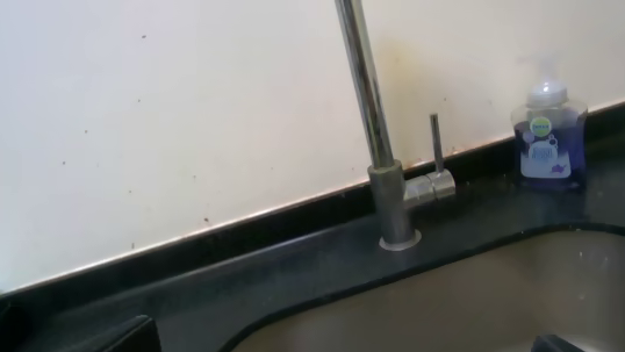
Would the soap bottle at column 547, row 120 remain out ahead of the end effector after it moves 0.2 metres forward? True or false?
True.

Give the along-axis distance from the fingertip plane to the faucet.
The forward distance from the fingertips along the gripper's pointing direction to the faucet is 0.286 metres.

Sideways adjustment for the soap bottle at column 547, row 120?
Measured left/right from the fingertips, the soap bottle at column 547, row 120 sits 0.229 metres to the right.

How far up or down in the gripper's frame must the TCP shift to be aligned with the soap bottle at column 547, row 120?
The gripper's vertical error to the soap bottle at column 547, row 120, expressed in its own frame, is 0.039 metres down.

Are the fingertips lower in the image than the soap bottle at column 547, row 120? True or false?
True.

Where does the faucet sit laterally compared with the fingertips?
Seen from the wrist camera, the faucet is offset from the fingertips by 0.054 metres to the right.

